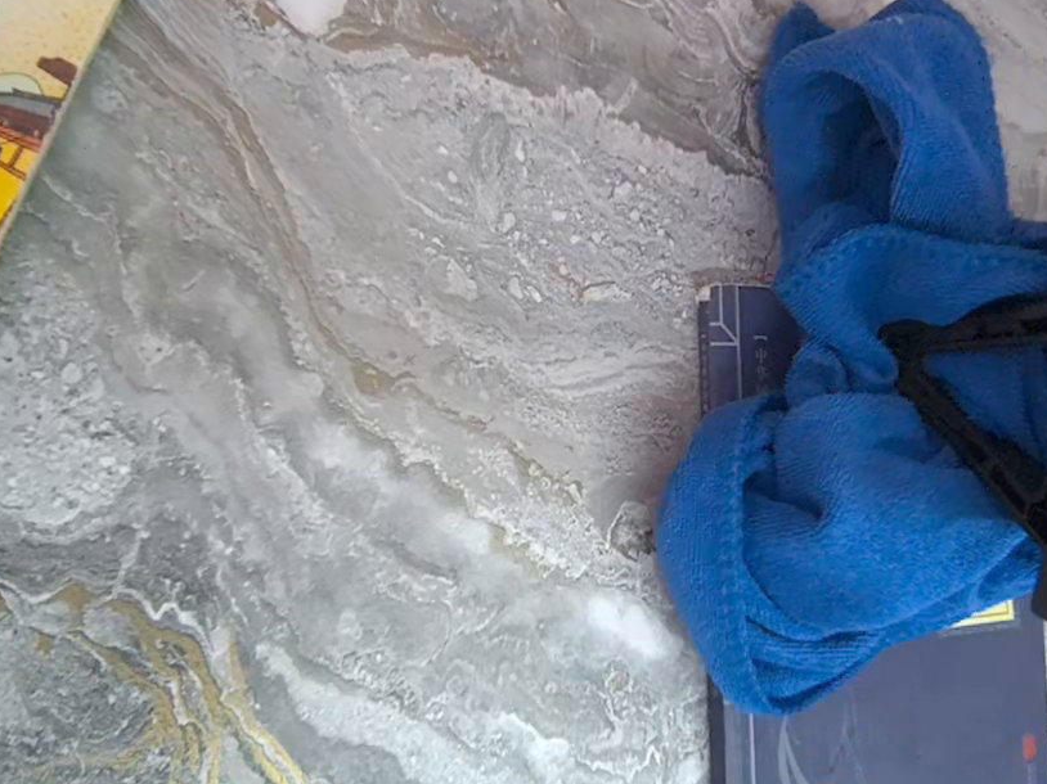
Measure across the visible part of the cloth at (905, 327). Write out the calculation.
Real span ≈ 19.0 cm
Edges: (819, 697), (974, 32)
Span in pixels = √((974 - 819)² + (697 - 32)²) = 683 px
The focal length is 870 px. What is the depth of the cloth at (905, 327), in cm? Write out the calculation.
Distance = focal length × real span / span in pixels = 870 × 19.0 / 683 = 24.2 cm
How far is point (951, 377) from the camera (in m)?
0.24
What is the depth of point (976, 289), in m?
0.23
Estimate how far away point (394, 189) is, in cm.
22.3
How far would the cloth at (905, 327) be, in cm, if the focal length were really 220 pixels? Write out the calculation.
Distance = focal length × real span / span in pixels = 220 × 19.0 / 683 = 6.1 cm
